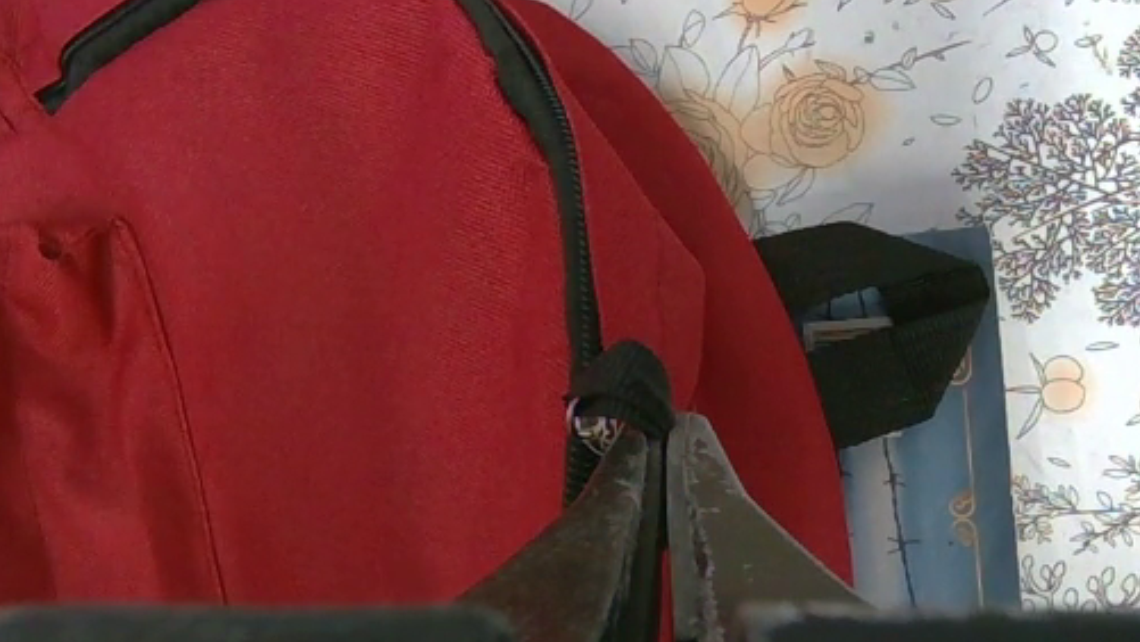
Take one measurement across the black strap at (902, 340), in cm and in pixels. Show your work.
True size ≈ 5.2 cm
Endpoints: (855, 223), (932, 413)
Size in pixels = √((932 − 855)² + (413 − 223)²) = 205 px
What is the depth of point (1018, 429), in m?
0.262
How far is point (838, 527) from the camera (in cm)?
21.4
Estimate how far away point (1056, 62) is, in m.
0.259
